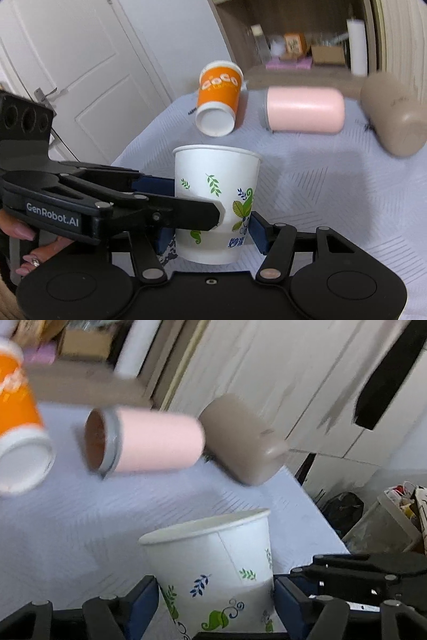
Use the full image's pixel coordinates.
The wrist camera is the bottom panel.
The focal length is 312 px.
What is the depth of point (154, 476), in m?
0.317
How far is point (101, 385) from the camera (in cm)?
59.3
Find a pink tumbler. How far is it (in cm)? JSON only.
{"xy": [146, 443], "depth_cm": 27.2}
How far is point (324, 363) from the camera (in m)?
0.705
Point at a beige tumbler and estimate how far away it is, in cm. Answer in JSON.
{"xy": [245, 439], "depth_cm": 35.2}
